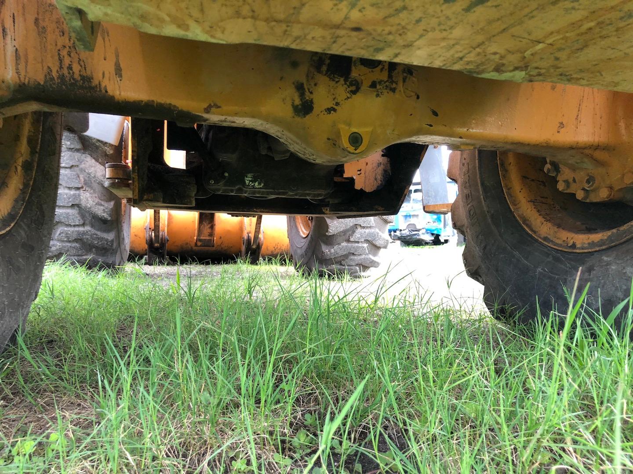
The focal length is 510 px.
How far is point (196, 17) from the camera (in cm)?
115.2
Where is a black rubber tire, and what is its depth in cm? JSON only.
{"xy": [89, 207], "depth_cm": 280.2}
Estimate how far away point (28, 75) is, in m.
1.304
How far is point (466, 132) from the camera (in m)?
1.555
